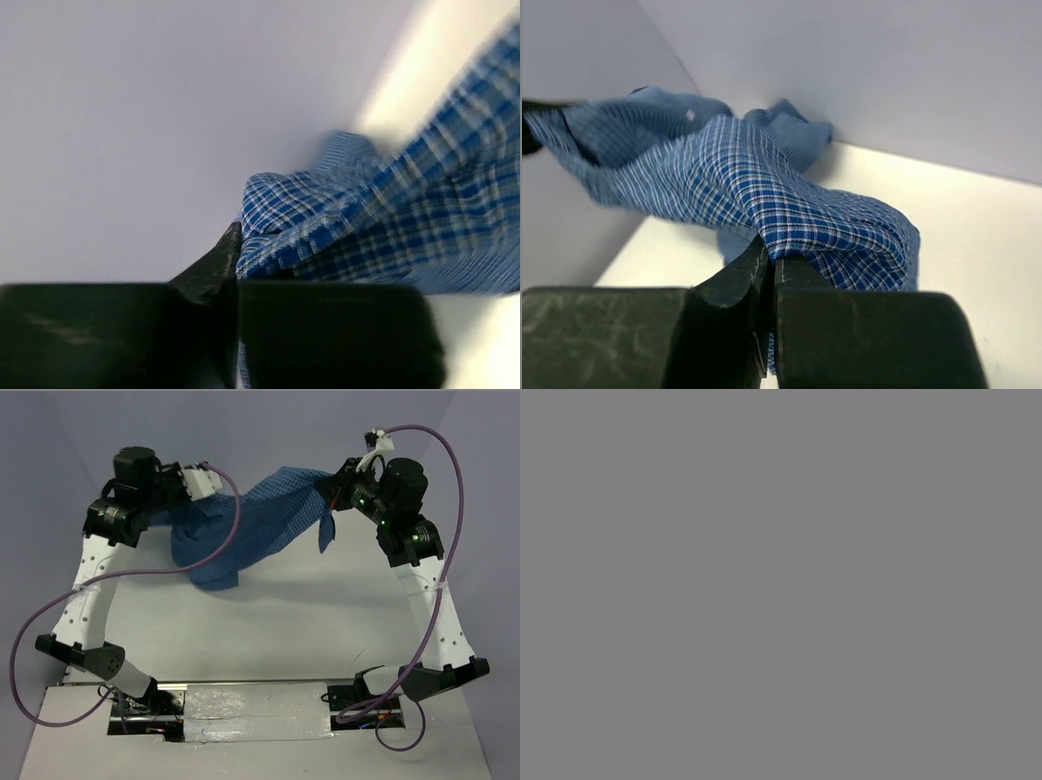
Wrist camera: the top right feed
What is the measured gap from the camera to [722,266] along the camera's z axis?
2.322ft

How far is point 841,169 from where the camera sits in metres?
0.741

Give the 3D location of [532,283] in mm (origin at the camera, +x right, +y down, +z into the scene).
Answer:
(-604, 214, 740)

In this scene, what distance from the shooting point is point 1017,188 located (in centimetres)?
58.1

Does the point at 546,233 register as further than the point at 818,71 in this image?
Yes

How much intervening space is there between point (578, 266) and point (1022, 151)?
1.013m

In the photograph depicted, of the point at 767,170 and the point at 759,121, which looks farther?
the point at 759,121

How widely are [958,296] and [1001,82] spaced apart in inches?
13.26

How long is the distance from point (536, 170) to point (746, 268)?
31.91 inches

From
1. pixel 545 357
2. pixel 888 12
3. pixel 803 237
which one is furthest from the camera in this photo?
pixel 888 12

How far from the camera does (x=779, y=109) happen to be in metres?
0.788

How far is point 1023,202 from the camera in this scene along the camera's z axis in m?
0.565

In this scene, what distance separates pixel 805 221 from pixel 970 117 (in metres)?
0.524

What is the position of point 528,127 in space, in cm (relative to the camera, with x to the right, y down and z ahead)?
(-23.2, -5.8, 28.1)

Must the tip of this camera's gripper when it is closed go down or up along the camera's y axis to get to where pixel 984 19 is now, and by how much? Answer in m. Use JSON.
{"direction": "up", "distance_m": 0.238}

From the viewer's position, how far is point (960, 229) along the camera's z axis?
1.887 ft

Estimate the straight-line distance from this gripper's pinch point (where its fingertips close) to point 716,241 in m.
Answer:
0.633

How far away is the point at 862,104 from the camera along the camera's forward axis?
63.9 centimetres

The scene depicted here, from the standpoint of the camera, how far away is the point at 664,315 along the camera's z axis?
3.2 cm

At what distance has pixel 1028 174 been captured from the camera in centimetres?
56.2

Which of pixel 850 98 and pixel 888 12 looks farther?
pixel 850 98

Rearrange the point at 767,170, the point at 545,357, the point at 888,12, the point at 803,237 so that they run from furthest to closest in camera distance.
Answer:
1. the point at 888,12
2. the point at 767,170
3. the point at 803,237
4. the point at 545,357

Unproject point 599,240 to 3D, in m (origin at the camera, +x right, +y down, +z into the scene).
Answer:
(-0.505, 0.128, 0.842)

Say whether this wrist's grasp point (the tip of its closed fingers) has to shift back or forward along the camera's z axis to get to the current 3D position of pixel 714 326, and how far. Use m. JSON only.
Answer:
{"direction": "back", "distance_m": 0.105}

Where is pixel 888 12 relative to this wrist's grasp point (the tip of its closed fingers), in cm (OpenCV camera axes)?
(14.9, -28.0, 30.8)

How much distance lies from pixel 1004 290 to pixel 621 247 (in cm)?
90.4

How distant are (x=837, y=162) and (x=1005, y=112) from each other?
1.147 ft
